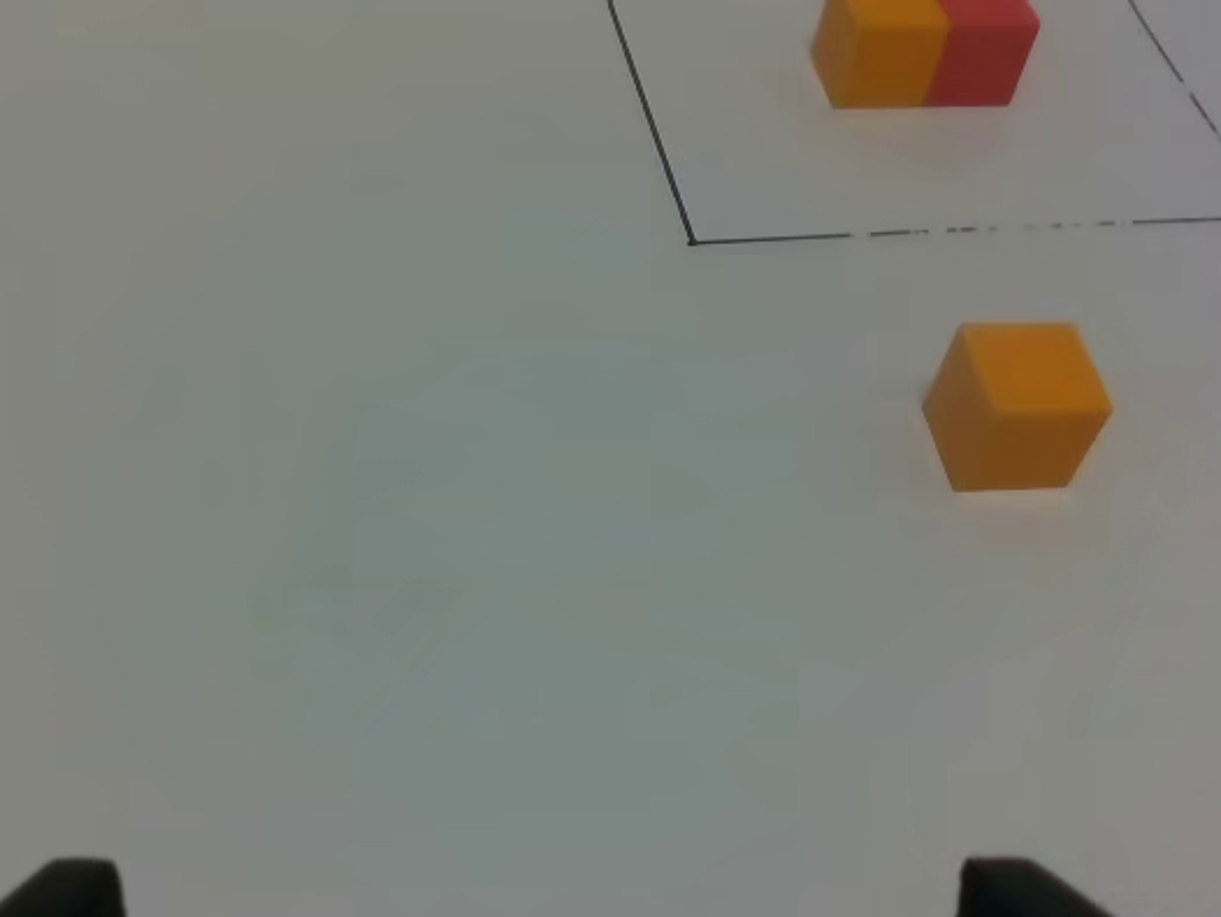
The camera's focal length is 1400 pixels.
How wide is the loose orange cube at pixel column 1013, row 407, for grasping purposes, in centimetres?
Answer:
6.3
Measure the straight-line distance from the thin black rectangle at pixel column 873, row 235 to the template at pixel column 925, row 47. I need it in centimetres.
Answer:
9.5
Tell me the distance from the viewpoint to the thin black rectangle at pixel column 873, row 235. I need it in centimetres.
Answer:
56.1
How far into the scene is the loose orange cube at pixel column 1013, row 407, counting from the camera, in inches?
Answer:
17.9
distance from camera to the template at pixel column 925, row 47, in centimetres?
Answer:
59.2
